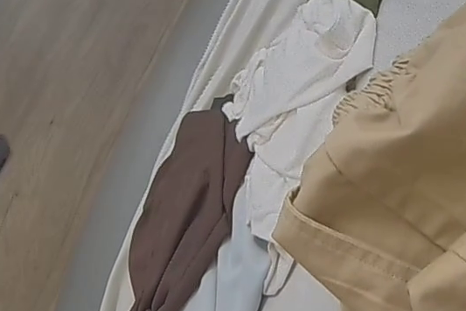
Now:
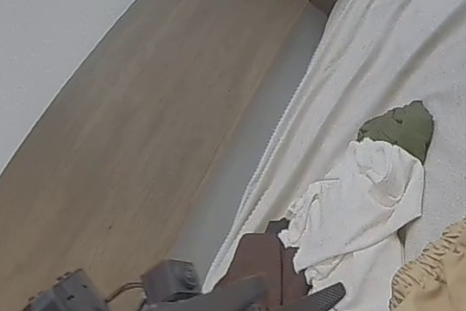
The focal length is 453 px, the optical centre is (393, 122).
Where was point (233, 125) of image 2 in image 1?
[179, 10]
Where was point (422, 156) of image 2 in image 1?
[375, 8]
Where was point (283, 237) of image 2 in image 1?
[227, 110]
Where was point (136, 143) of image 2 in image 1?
[76, 31]
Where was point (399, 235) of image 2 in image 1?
[347, 86]
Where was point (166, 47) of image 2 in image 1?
out of view
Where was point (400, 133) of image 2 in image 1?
out of view
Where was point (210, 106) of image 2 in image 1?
out of view
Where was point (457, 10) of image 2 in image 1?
out of view
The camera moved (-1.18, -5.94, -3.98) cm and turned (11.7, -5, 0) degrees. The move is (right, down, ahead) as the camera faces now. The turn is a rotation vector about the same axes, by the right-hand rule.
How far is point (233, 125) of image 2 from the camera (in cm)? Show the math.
In image 1: (179, 10)
Lens distortion: too large to triangulate
Depth ≈ 108.2 cm
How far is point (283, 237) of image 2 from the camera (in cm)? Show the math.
In image 1: (227, 110)
Lens distortion: too large to triangulate
Depth ≈ 61.5 cm
